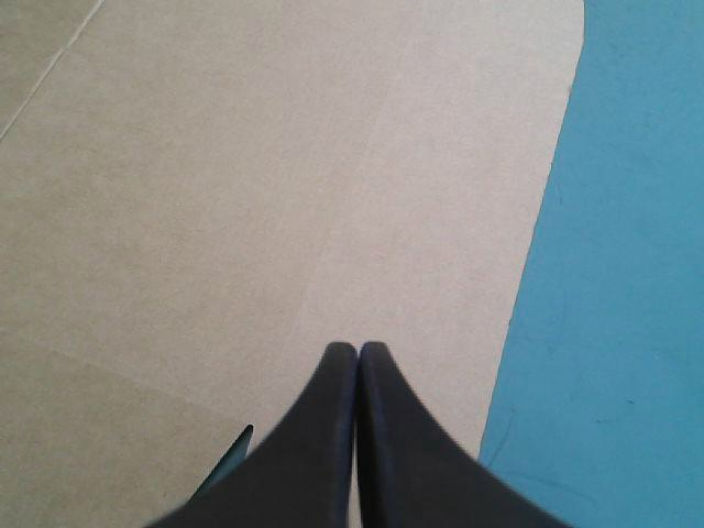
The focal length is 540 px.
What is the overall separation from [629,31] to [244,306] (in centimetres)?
28.5

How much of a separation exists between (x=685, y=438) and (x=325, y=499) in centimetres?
25.7

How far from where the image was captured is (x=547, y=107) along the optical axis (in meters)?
0.316

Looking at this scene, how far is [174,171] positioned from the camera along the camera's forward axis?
11.49 inches

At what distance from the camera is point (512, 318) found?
0.893ft

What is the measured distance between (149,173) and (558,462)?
0.247 m

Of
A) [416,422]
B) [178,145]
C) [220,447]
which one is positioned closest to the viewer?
[416,422]

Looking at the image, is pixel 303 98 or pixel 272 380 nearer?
pixel 272 380

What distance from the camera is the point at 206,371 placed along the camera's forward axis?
10.10 inches

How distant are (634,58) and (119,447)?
0.350m

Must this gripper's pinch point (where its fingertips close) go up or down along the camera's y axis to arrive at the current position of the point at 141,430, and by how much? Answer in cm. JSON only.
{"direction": "down", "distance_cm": 5.4}

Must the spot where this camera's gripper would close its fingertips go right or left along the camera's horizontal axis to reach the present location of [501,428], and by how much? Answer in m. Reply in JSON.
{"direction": "right", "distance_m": 0.068}

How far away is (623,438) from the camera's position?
10.03 inches

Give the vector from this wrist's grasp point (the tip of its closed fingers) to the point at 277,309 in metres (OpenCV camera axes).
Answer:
(-0.037, 0.003, 0.146)

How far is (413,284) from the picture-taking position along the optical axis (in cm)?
27.6

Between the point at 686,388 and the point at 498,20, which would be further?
the point at 498,20

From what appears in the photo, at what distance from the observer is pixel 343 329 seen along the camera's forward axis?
266 millimetres

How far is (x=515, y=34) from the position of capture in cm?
33.3

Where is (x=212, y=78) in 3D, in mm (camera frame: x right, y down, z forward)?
(-79, -92, 313)

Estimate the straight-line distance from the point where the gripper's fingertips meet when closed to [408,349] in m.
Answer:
0.146

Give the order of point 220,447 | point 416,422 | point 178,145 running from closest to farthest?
point 416,422
point 220,447
point 178,145

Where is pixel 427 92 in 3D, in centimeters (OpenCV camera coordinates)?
(4.4, -8.5, 31.6)

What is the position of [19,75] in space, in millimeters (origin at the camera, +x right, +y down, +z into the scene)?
(-186, -92, 308)

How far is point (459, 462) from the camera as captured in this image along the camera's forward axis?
0.246 ft

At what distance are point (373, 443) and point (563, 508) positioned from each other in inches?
8.12

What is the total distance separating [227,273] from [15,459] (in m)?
0.121

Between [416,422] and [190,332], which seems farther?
[190,332]
